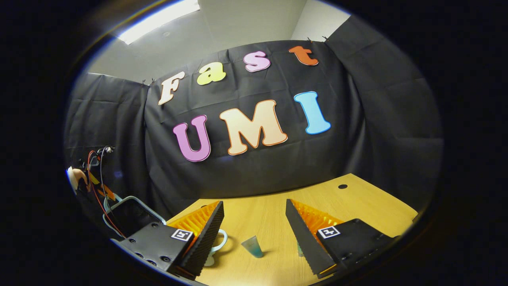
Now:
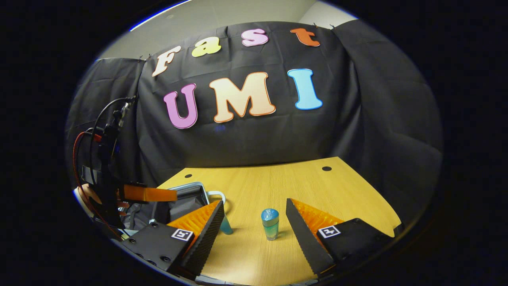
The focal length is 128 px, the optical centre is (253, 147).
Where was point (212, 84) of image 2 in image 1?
[223, 116]
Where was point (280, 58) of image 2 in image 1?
[285, 83]
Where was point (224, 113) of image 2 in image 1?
[238, 145]
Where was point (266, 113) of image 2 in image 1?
[278, 142]
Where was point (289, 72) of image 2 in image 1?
[295, 97]
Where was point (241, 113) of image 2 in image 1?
[254, 144]
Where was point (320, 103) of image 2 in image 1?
[328, 125]
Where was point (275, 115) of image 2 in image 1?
[287, 143]
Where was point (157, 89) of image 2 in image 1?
[165, 119]
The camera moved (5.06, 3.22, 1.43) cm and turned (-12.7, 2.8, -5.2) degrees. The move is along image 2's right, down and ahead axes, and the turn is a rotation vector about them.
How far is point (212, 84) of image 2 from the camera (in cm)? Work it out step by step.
Same point in image 1: (223, 116)
Lens distortion: too large to triangulate
Estimated depth ≈ 66.2 cm
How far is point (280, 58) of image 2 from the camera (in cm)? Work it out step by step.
Same point in image 1: (285, 83)
Lens distortion: too large to triangulate
Estimated depth ≈ 58.9 cm
